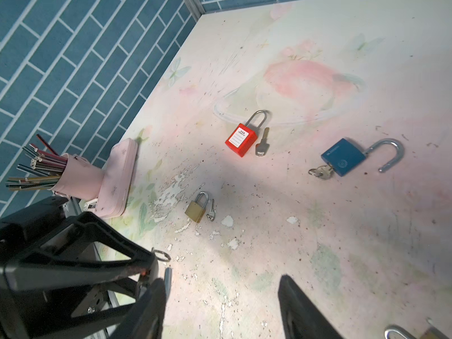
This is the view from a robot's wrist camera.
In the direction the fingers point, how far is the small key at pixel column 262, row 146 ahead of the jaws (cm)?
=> 25.7cm
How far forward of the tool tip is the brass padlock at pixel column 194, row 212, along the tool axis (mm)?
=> 221mm
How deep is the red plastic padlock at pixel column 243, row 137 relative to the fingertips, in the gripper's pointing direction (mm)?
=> 268mm
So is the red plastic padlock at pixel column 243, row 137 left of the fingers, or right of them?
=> right
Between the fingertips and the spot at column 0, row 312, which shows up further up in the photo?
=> the fingertips
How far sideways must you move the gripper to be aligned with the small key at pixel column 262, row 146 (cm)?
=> 8.0cm right
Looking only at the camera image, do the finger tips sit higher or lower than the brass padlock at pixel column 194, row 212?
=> lower
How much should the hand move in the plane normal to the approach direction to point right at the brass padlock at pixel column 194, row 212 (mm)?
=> 41mm left and 122mm down
